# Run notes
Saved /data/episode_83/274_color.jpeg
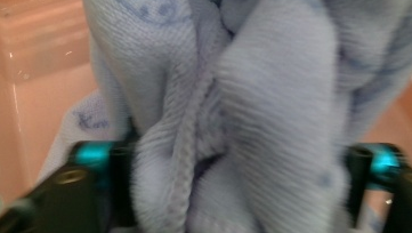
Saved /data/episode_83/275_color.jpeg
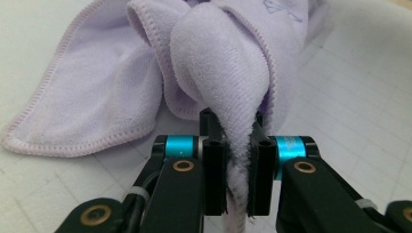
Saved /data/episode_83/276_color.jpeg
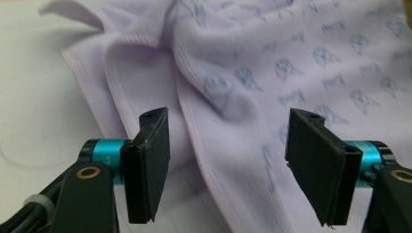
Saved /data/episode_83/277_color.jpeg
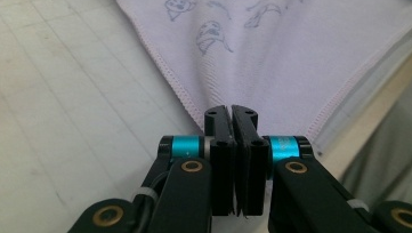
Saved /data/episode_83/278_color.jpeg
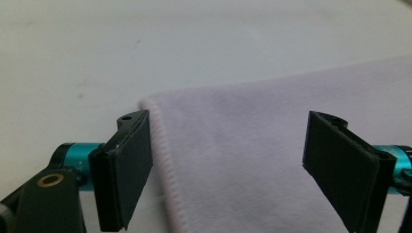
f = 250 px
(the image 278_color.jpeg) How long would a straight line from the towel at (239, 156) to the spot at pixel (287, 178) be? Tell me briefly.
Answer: Roughly 1.1 in in a straight line.
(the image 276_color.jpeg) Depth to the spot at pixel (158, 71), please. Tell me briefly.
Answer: 6.0 in from the camera.
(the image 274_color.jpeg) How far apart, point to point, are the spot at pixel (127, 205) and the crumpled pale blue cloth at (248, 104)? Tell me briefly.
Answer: Close to 2.0 in.
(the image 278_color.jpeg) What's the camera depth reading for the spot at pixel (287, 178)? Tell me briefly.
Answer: Roughly 5.3 in.
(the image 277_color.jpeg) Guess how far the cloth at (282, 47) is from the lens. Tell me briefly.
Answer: Somewhere near 7.4 in.
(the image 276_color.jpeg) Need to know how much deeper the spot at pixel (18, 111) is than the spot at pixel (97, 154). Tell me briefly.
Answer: Around 3.4 in, I think.
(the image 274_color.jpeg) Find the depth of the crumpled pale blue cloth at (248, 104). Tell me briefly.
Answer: Roughly 2.4 in from the viewpoint.
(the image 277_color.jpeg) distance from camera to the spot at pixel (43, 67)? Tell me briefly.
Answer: 5.3 in or so.
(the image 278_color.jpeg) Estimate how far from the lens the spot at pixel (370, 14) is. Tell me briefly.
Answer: 12.7 in from the camera.
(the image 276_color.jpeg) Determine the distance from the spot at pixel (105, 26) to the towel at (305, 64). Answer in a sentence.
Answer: They're about 6.7 in apart.
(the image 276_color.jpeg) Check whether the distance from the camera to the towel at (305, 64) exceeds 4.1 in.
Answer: yep
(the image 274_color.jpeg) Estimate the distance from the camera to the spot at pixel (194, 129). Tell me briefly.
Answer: Looks like 2.9 in.
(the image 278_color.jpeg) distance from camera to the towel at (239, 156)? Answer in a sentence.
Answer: The depth is 5.4 in.
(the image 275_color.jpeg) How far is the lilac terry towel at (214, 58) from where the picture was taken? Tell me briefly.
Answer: 3.7 in, roughly.
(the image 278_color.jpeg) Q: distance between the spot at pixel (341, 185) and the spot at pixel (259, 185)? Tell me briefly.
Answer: About 2.1 in, straight-line.
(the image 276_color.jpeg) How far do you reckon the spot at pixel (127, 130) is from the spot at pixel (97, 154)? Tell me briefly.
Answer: About 2.4 in, straight-line.
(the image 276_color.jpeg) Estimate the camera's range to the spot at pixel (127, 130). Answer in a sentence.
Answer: I'd estimate 5.4 in.
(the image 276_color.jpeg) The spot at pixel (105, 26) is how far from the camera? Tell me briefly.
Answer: Close to 7.9 in.
